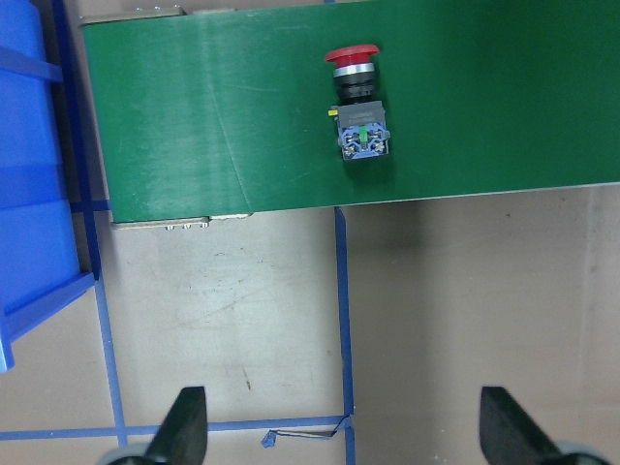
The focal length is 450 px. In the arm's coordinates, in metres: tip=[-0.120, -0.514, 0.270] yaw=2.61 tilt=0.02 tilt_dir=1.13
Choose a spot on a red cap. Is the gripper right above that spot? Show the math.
Red cap: pixel (358, 53)
Spot straight below the gripper: (326, 254)
Gap right in the image ≈ 0.024 m
Gap up in the image ≈ 0.165 m
Image right, in the arm's axes = (cos(yaw), sin(yaw)) = (cos(2.61), sin(2.61)) = (-0.862, 0.507)
Image up, in the arm's axes = (-sin(yaw), cos(yaw)) = (-0.507, -0.862)
Move = gap right × image right + gap up × image up = 0.024 × (-0.862, 0.507) + 0.165 × (-0.507, -0.862) = (-0.104, -0.130) m
Goal = tip + move = (-0.120, -0.514) + (-0.104, -0.130) = (-0.224, -0.644) m
Distance to move = √((-0.104)² + (-0.130)²) = 0.166 m
Lined up (within 0.02 m)? 0.166 ≥ 0.02, so no
